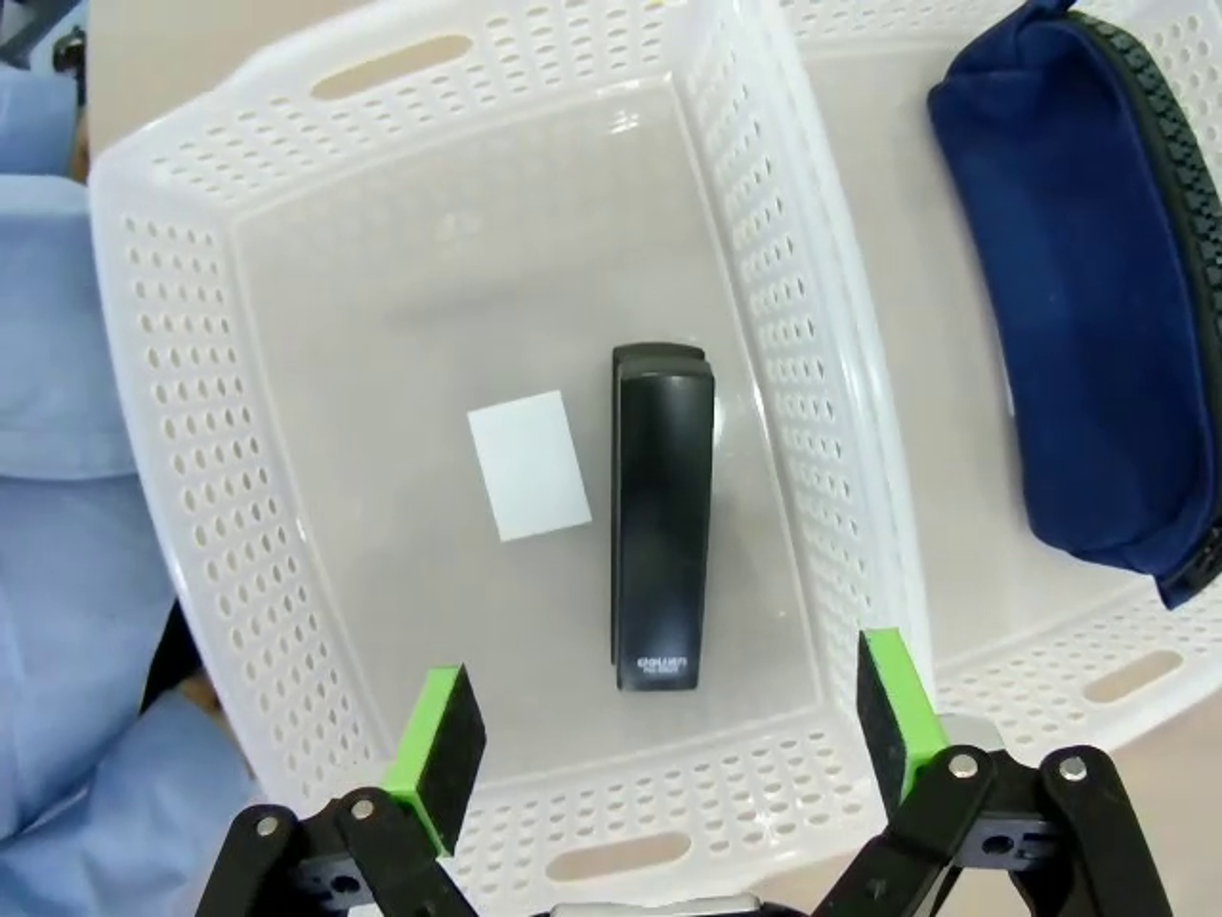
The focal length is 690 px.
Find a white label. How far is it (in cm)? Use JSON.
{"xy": [524, 440], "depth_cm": 25.1}
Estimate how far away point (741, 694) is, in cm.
26.7
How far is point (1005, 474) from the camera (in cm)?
25.5
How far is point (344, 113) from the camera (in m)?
0.20
